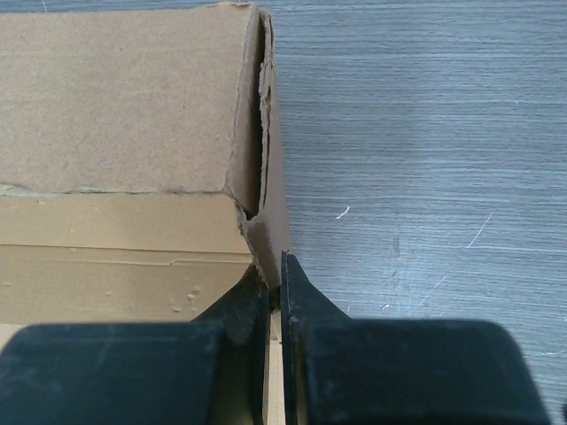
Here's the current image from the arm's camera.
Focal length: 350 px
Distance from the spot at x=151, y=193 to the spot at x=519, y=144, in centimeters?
Close to 25 centimeters.
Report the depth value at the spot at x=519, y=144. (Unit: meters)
0.23 meters, roughly.
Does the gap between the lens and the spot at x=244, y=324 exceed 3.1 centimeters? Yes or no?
Yes.
